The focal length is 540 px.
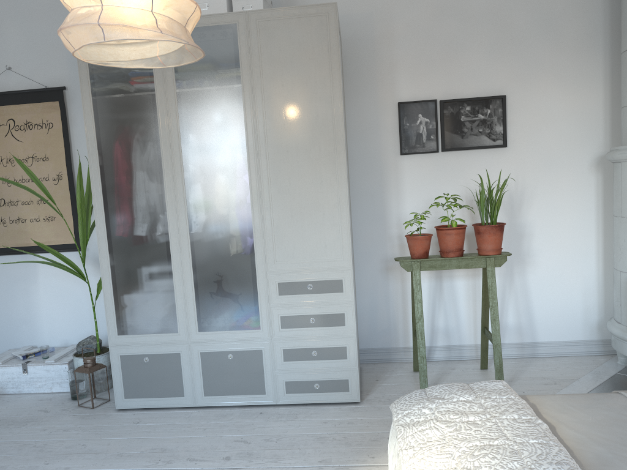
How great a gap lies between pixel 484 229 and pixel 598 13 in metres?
1.62

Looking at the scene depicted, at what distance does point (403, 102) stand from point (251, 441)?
2271 mm

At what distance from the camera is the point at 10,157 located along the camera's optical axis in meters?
3.80

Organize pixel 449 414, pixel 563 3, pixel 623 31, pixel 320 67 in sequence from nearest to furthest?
pixel 449 414 < pixel 320 67 < pixel 623 31 < pixel 563 3

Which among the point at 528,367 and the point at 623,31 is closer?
the point at 623,31

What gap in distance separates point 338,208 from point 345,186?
4.9 inches

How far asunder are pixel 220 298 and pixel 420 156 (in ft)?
8.72

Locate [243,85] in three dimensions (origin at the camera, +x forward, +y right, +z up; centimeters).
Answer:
(290, -38, 85)

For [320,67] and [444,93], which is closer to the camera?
[320,67]

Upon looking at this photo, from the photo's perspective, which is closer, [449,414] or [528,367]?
[449,414]

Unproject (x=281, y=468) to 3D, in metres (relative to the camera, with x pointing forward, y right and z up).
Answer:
(2.42, -0.14, -1.00)

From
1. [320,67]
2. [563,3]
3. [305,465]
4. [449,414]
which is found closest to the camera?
[449,414]

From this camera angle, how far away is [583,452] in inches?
52.2

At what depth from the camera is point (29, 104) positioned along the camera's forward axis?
374 cm

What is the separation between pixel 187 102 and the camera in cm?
587

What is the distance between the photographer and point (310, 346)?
120 inches

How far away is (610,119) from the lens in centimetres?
347

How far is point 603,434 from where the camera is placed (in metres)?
1.42

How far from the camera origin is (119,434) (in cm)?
288

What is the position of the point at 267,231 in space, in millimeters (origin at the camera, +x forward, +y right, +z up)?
(2987, -251, 73)

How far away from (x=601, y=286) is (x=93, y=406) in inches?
131

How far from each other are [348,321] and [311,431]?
615 millimetres

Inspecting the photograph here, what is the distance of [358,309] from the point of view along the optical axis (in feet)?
12.3
